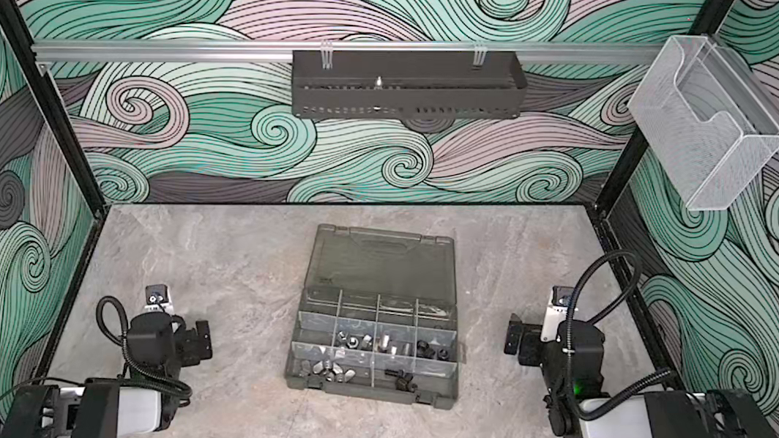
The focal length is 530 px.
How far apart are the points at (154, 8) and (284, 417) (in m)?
0.75
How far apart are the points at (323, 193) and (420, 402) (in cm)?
55.1
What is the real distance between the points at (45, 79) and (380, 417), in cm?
87.0
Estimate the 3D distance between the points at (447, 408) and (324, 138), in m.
0.60
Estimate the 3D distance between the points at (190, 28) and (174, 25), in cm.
3.0
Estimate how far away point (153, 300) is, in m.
0.82
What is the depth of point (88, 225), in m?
1.25
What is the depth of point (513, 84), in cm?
95.1
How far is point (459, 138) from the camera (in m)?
1.15
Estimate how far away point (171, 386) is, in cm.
75.2
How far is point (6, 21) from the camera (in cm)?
90.8
